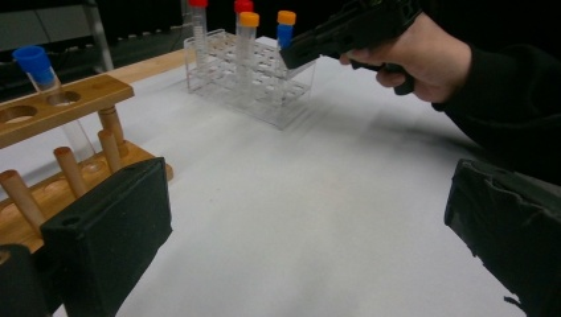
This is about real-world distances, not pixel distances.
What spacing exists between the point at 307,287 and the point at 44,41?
1.800 m

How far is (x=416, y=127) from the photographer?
408mm

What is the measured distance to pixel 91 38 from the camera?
1.918 metres

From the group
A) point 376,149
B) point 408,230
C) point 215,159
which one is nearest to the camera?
point 408,230

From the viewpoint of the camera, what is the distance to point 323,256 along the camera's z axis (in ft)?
0.757

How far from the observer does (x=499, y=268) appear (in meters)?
0.072

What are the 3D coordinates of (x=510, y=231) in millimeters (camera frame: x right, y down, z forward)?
(55, 17, 68)

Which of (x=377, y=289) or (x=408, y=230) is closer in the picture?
(x=377, y=289)

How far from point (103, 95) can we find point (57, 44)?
6.940ft

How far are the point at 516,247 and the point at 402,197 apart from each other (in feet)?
0.783

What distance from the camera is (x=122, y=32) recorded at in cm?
208.5

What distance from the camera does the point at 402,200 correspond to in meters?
0.292

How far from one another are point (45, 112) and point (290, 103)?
24.8 centimetres

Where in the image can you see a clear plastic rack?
(278, 99)

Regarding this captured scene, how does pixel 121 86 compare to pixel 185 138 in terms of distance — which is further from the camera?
pixel 185 138

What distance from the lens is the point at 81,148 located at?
0.777ft

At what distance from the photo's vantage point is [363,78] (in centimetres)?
52.5

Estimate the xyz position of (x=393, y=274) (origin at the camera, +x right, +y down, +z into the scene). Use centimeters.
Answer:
(8.9, 9.1, 22.6)
